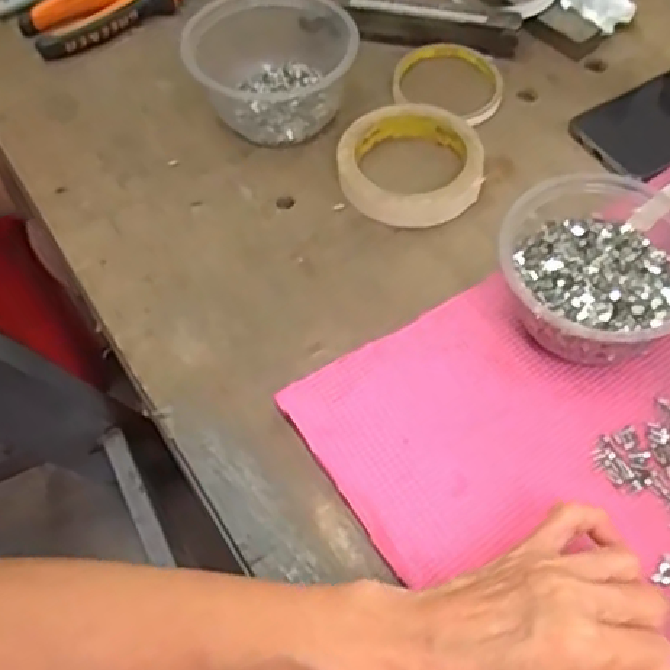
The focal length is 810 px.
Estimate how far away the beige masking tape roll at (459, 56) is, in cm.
61.8
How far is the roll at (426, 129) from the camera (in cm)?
55.6
